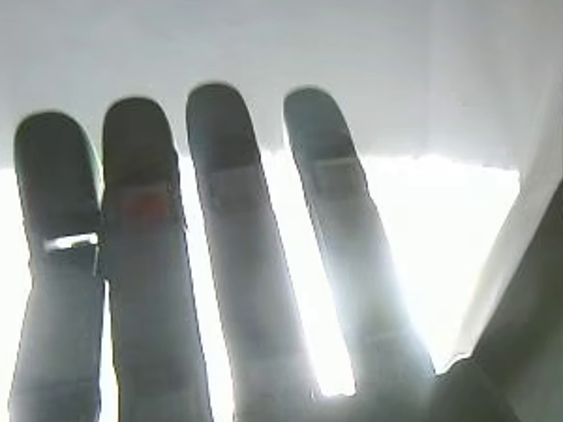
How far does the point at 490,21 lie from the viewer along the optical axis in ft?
1.708

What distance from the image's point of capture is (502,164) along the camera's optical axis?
0.546 m

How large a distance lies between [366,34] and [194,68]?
13.4 cm

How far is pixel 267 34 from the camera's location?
0.442m

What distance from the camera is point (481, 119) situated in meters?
0.529

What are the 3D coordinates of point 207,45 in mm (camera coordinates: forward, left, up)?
(428, 45, 105)

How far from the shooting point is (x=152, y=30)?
1.355ft

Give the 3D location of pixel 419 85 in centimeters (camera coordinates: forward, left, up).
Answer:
(49.8, -11.2, 10.2)

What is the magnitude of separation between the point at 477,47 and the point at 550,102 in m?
0.107

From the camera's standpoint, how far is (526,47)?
540 millimetres

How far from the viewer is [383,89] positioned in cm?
48.5

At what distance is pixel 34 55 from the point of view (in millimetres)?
388

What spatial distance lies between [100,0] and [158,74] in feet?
0.164

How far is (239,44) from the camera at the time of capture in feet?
1.430

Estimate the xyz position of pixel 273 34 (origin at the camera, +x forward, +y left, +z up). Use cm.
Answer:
(44.4, 0.3, 11.9)
